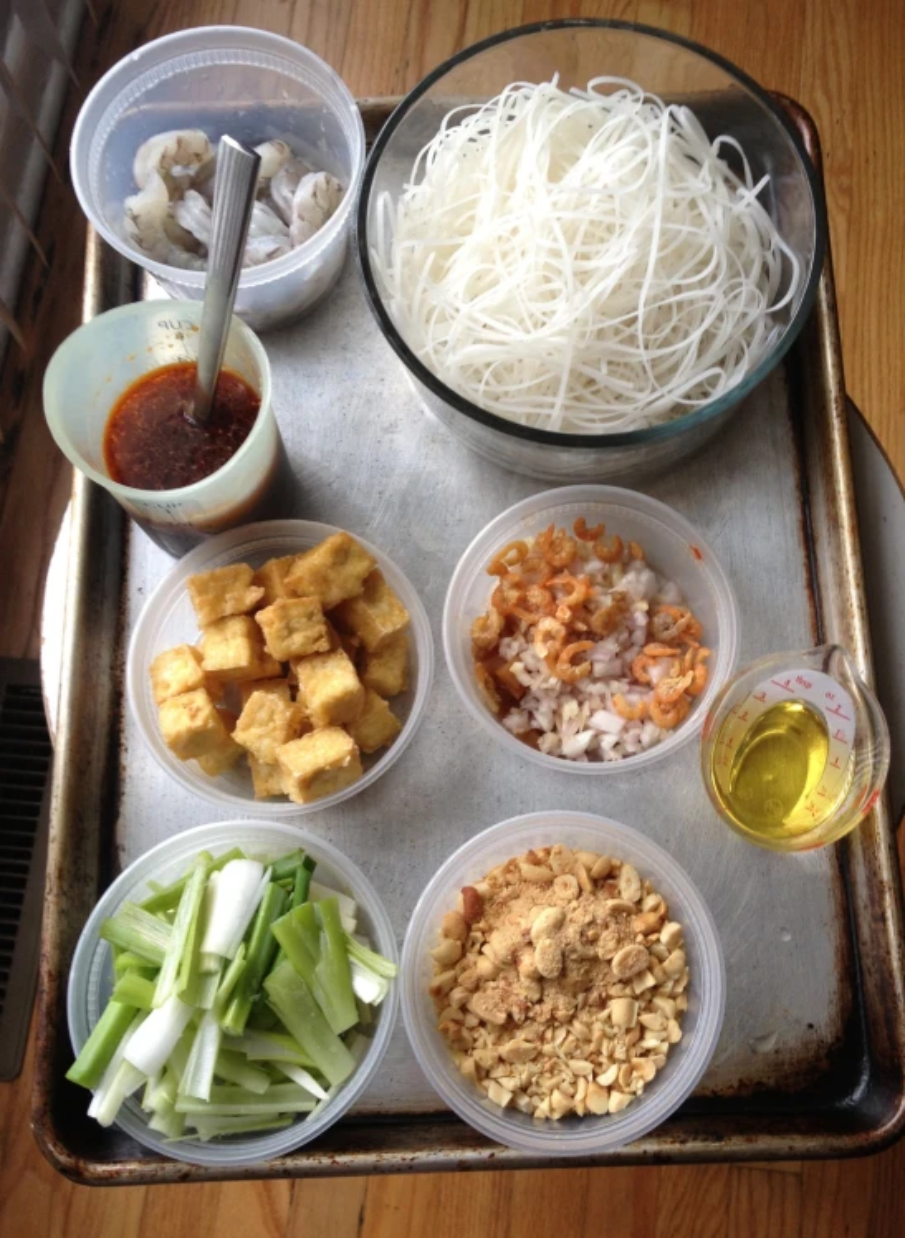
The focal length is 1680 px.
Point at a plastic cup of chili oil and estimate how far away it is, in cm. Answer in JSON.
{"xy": [128, 374], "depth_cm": 62.7}
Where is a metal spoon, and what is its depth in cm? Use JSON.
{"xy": [224, 260], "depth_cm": 57.4}
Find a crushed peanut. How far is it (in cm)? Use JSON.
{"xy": [560, 983], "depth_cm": 59.8}
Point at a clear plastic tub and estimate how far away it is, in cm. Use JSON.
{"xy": [694, 1018], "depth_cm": 60.5}
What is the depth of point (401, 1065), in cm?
60.8
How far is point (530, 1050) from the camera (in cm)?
59.5
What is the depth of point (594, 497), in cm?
64.9
